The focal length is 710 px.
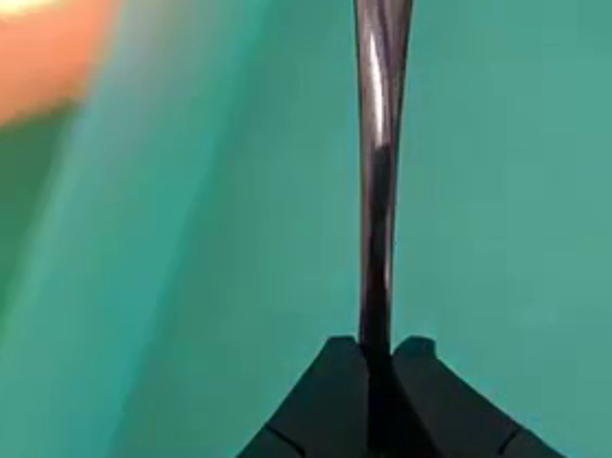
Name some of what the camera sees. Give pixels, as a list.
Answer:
- thin dark fork [378, 93]

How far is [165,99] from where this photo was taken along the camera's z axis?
0.175 m

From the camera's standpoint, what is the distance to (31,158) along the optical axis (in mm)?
178

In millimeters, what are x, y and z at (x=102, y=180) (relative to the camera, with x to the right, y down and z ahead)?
(-51, -12, 177)

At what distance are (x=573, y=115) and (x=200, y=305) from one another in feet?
0.326

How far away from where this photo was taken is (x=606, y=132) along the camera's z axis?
165 millimetres

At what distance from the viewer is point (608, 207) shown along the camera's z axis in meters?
0.164

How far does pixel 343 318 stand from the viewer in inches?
6.75

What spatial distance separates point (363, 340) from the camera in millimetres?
103

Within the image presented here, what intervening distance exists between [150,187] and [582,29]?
109 millimetres

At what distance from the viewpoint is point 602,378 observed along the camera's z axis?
16.3 cm

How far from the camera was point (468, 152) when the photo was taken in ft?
0.553

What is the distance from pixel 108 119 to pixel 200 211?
0.106 ft

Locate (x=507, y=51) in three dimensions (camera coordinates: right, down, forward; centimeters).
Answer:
(4.7, -4.2, 16.8)

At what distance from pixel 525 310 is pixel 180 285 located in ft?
0.271
